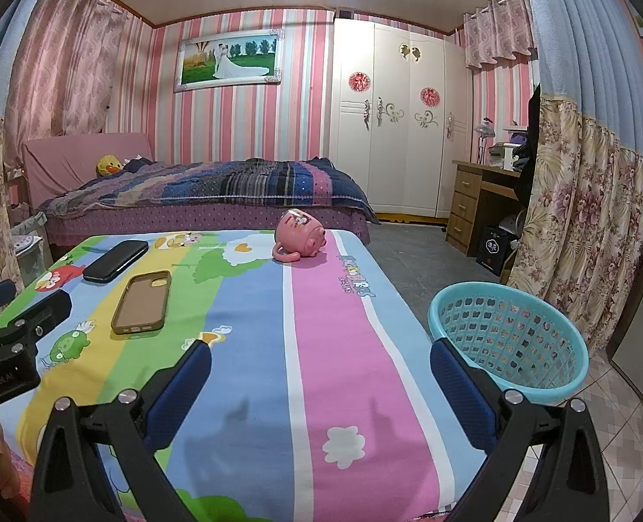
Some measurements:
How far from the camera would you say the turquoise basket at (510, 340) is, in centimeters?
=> The camera is 37.1 centimeters from the turquoise basket at (510, 340).
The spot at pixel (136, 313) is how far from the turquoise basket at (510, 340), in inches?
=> I get 23.1 inches.
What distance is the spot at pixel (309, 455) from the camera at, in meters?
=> Roughly 0.162 meters.
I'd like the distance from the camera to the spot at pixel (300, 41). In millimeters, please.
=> The spot at pixel (300, 41) sits about 2391 millimeters away.
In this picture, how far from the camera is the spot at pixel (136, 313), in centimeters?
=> That's 29.0 centimeters.
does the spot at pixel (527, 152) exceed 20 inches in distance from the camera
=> Yes
